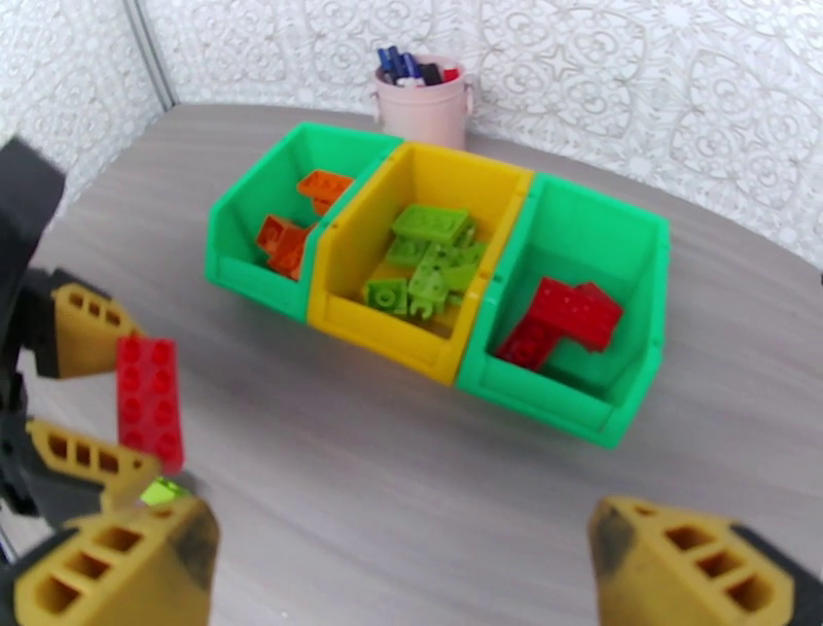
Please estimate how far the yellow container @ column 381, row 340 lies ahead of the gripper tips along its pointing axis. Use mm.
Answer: 201 mm
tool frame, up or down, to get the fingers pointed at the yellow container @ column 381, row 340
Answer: down
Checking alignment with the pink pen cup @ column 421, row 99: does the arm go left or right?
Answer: right
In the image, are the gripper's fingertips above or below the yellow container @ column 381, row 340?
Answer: below
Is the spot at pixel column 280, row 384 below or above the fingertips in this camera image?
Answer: above
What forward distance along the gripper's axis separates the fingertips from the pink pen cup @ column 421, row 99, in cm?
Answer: 35 cm
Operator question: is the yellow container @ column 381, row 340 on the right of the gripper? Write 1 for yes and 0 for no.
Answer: 0
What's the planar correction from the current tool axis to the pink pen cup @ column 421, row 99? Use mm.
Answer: 10 mm right; 97 mm up
